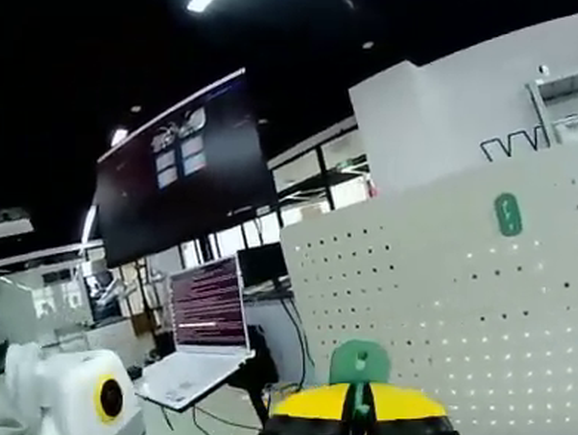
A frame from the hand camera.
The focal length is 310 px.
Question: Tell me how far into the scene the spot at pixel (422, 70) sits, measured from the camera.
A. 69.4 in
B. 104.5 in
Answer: B

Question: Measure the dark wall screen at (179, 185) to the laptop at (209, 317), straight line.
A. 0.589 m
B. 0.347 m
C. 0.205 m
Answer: B

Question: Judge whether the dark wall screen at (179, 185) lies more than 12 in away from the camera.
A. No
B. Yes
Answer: B

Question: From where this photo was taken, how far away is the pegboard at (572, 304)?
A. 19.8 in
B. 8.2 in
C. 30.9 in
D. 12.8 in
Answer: B

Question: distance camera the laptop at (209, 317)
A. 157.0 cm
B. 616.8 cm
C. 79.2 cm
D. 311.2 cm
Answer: C

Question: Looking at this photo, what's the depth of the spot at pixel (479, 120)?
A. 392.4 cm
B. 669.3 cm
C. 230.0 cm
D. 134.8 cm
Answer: C

